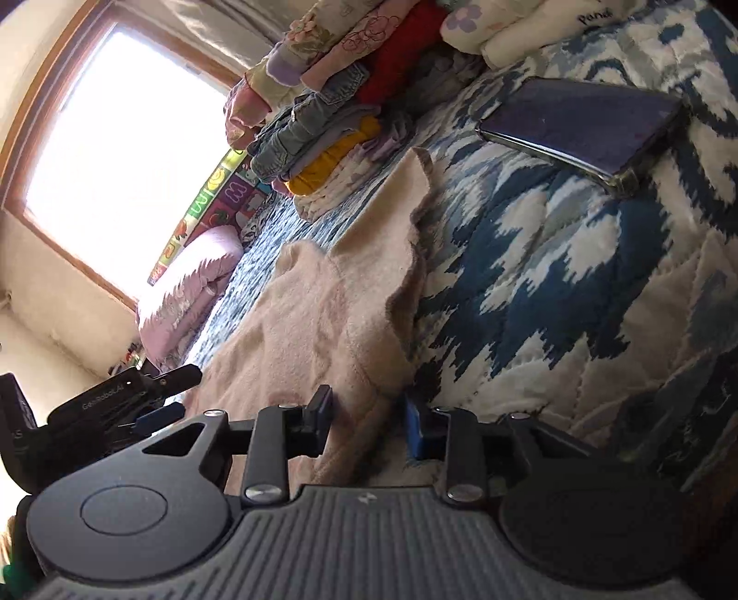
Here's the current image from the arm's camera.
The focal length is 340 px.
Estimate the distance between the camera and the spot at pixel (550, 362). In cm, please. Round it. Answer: 11 cm
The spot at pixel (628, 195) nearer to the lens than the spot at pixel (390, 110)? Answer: yes
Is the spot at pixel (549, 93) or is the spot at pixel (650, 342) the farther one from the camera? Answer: the spot at pixel (549, 93)
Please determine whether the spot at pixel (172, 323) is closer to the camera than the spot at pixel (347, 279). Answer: no
